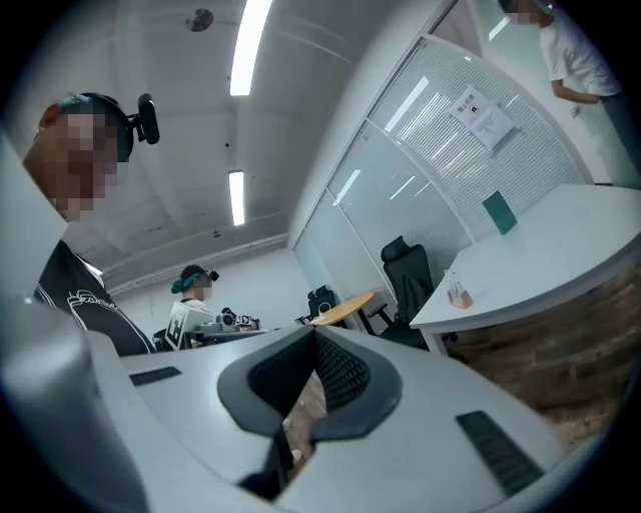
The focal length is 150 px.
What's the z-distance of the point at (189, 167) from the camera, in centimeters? About 196.2 centimeters.
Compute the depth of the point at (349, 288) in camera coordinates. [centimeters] About 255.8 centimeters.
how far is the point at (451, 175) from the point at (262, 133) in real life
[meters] About 2.784 meters.
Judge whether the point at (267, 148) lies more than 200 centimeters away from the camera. Yes.
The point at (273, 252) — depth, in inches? About 159.2 inches.
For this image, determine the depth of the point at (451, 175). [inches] About 35.9 inches.
